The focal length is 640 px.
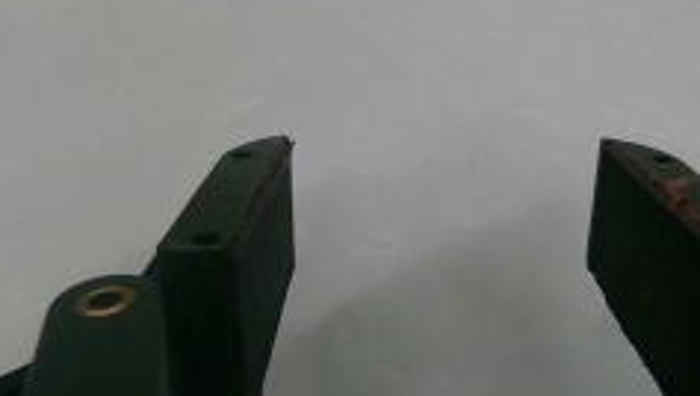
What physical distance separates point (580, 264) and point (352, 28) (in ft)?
0.265

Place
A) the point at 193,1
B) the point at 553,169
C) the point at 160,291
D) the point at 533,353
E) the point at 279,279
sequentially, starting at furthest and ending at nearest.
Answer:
the point at 193,1 > the point at 553,169 > the point at 533,353 > the point at 279,279 > the point at 160,291

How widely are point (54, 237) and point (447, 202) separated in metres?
0.079

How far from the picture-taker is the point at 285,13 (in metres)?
0.165

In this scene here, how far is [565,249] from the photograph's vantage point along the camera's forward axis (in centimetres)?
12.5

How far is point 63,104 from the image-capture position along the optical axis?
14.9 centimetres

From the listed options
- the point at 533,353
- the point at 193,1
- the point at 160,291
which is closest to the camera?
the point at 160,291

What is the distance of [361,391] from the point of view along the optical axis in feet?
0.364

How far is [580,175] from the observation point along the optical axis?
134mm

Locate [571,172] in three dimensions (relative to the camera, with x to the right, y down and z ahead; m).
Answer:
(0.047, -0.005, 0.135)

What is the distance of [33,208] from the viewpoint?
0.438 feet

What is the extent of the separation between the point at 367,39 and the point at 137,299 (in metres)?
0.108

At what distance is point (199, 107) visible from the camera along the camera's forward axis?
148mm

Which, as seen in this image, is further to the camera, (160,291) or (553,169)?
(553,169)

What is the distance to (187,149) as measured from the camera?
0.464 ft

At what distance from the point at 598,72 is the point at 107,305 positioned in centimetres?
12.6

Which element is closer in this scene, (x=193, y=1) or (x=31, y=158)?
(x=31, y=158)

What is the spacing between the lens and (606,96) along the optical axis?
146 millimetres

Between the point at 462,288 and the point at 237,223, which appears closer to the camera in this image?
the point at 237,223

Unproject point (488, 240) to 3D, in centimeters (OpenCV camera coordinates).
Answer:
(2.8, 0.8, 12.6)

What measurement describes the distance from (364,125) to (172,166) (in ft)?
0.140

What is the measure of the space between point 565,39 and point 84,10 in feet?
0.411

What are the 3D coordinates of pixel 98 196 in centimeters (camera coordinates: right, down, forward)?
(-5.2, -0.1, 13.5)
